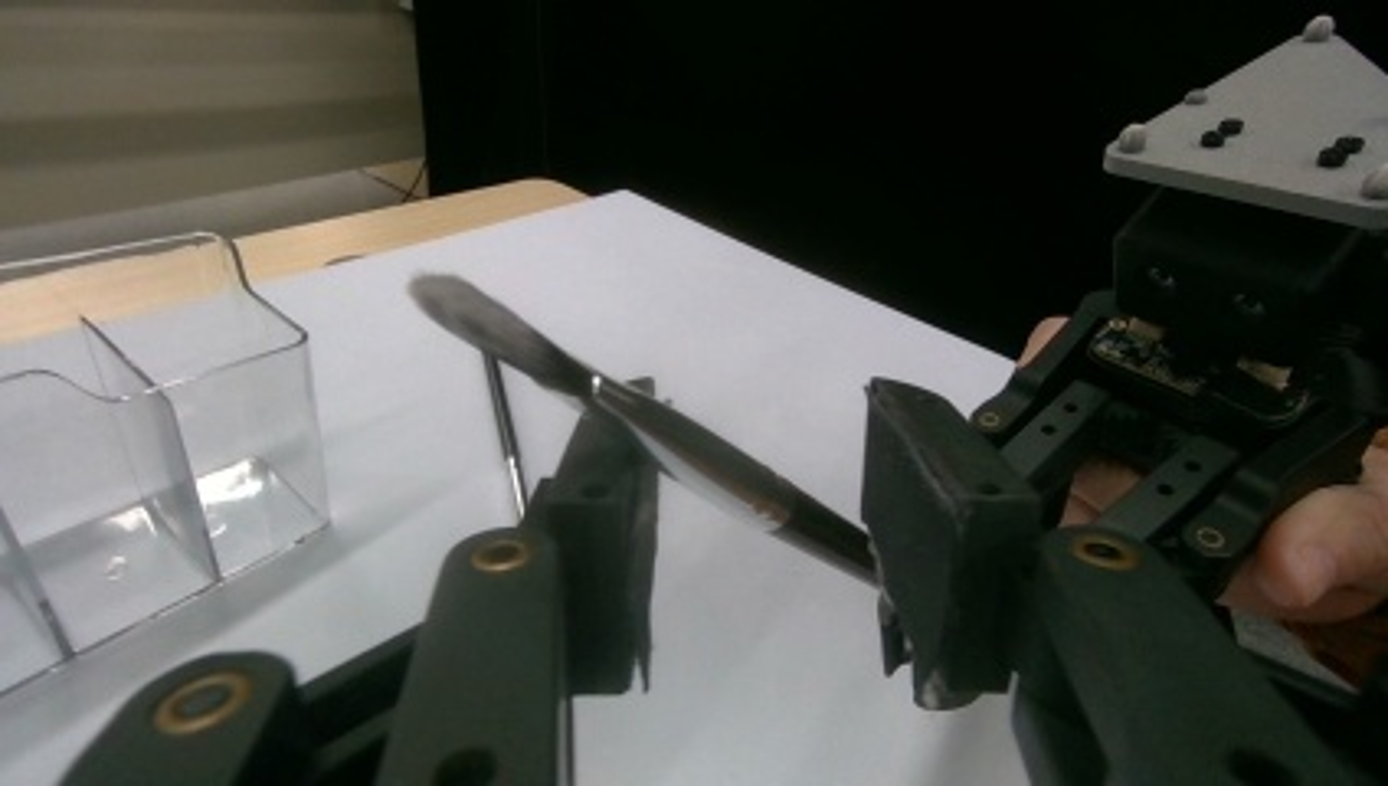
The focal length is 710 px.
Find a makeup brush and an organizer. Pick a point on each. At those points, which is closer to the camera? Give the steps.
Makeup brush: at (695, 456), depth ≈ 8.1 cm
Organizer: at (162, 440), depth ≈ 20.3 cm
Depths: 8.1 < 20.3
Closer: makeup brush
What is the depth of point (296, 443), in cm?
24.1
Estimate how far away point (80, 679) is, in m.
0.21
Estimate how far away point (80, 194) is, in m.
1.23
